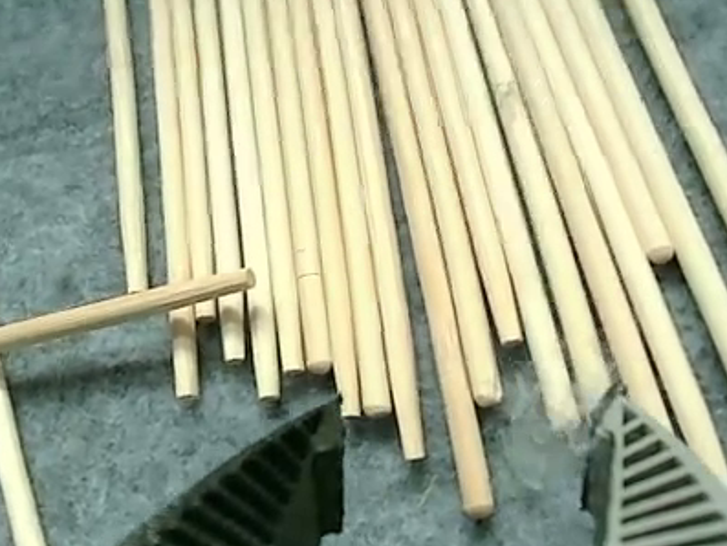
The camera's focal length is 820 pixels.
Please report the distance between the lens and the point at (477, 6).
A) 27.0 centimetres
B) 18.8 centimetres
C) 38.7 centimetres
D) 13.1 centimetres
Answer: B)
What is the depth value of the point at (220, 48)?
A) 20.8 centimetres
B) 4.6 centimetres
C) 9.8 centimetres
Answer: A)
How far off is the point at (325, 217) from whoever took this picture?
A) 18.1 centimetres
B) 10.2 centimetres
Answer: A)
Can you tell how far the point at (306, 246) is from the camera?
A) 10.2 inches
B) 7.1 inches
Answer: B)
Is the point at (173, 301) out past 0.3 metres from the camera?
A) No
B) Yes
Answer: A)
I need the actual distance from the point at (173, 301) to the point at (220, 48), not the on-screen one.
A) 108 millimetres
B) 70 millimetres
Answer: B)
